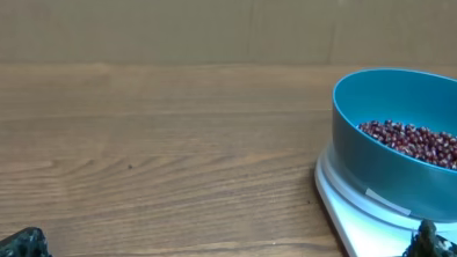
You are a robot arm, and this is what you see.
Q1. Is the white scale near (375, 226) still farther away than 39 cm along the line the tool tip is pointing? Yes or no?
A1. no

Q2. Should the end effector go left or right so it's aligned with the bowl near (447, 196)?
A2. right

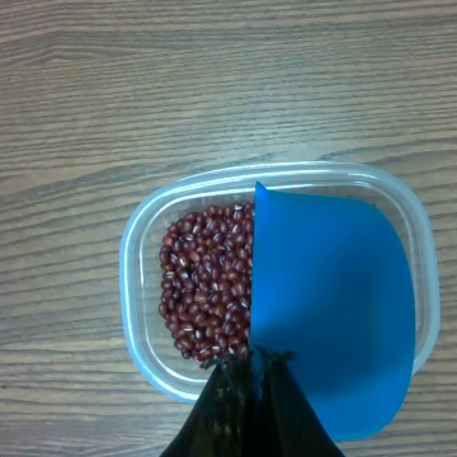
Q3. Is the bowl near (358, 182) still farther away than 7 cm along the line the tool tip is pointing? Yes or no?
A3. yes

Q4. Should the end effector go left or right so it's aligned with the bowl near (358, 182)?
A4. right

